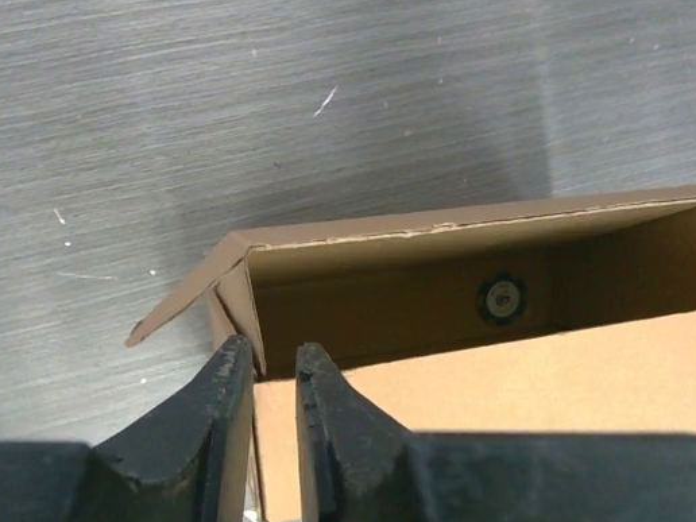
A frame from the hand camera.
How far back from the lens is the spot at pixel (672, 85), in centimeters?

~47.0 cm

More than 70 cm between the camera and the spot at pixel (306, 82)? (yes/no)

no

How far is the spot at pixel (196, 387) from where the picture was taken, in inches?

~4.0 in

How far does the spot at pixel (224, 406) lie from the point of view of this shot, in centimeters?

~9.4 cm

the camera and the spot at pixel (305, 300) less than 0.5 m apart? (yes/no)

yes

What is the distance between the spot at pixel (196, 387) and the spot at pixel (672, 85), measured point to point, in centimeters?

~48.0 cm

